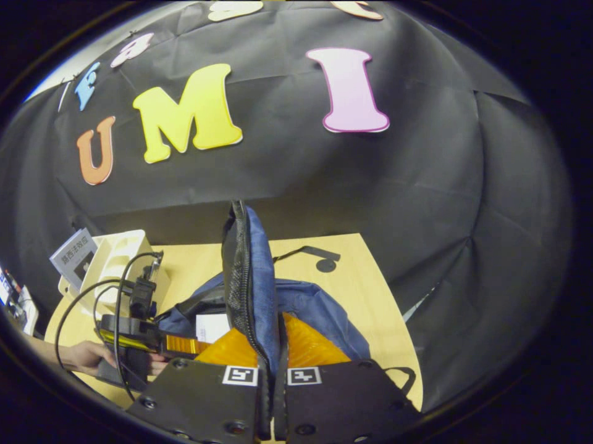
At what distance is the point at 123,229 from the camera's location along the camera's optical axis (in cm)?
64.5

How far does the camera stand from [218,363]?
0.066 meters

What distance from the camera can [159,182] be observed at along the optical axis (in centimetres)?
56.0

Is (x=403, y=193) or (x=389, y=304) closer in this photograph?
(x=389, y=304)

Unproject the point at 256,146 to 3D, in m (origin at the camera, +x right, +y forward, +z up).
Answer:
(-0.102, 0.509, 0.235)

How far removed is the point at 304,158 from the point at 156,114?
0.494m

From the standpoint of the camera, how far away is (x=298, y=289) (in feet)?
1.335

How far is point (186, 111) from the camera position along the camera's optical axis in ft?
1.461

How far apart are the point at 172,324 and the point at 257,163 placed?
1.658 feet

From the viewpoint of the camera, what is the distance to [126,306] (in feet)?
0.880

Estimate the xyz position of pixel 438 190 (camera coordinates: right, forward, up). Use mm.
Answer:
(469, 544, 128)

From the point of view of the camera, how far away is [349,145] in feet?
1.641

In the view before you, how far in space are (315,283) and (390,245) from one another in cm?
35.1

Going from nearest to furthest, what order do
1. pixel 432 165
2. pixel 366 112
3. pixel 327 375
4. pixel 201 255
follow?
1. pixel 327 375
2. pixel 366 112
3. pixel 432 165
4. pixel 201 255

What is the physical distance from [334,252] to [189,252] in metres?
0.494

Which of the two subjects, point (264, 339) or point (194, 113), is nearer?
point (264, 339)

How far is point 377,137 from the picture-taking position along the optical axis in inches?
18.96

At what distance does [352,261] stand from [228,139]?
517mm

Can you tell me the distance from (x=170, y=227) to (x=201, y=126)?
16.68 inches

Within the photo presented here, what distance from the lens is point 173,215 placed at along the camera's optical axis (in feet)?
2.014

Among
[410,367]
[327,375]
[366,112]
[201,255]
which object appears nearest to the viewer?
[327,375]

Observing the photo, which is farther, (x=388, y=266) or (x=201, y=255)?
(x=388, y=266)

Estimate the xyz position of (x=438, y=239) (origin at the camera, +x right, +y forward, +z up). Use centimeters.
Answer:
(53.7, 62.7, -5.6)
